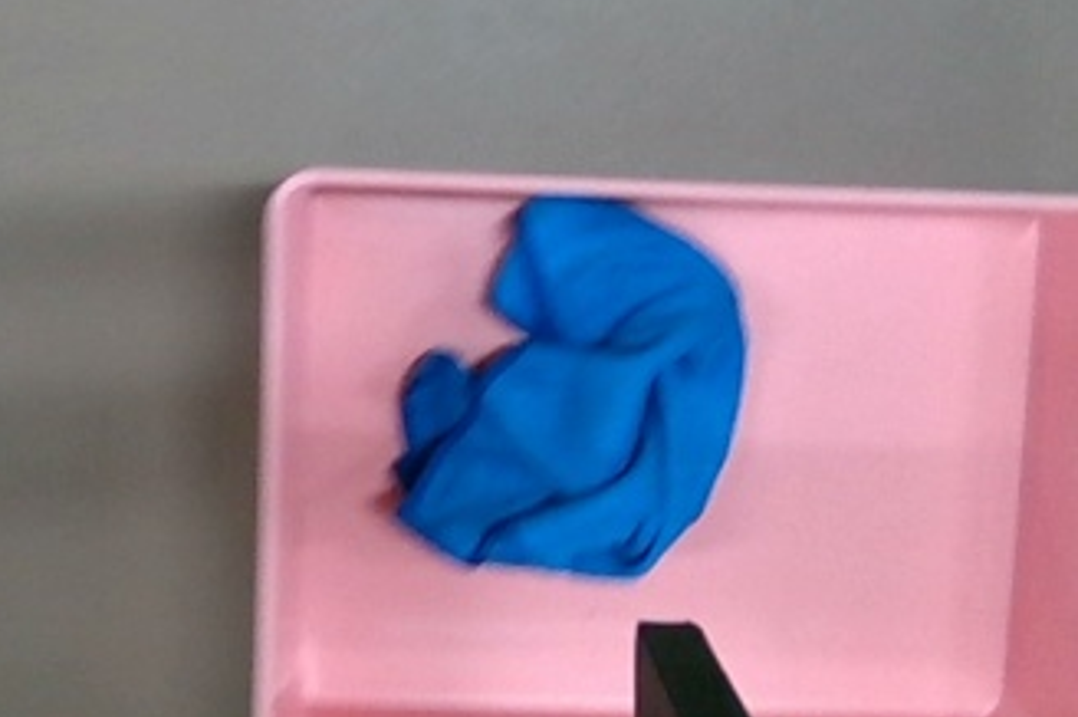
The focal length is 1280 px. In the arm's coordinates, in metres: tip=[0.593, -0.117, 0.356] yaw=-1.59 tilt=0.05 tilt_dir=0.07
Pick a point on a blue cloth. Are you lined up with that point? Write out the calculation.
Blue cloth: at (570, 455)
Spot straight below the gripper: (325, 277)
Error right in the picture: about 0.092 m
Error up in the picture: about -0.063 m
Picture right, in the arm's axes = (cos(yaw), sin(yaw)) = (cos(-1.59), sin(-1.59)) = (-0.019, -1.000)
Picture up, in the arm's axes = (-sin(yaw), cos(yaw)) = (1.000, -0.019)
Move = error right * picture right + error up * picture up = 0.092 * (-0.019, -1.000) + (-0.063) * (1.000, -0.019) = (-0.065, -0.091) m
New position = tip + move = (0.593, -0.117) + (-0.065, -0.091) = (0.528, -0.208) m
Length of the move = sqrt((-0.065)^2 + (-0.091)^2) = 0.112 m
Lined up (within 0.02 m)? 0.112 >= 0.02, so no
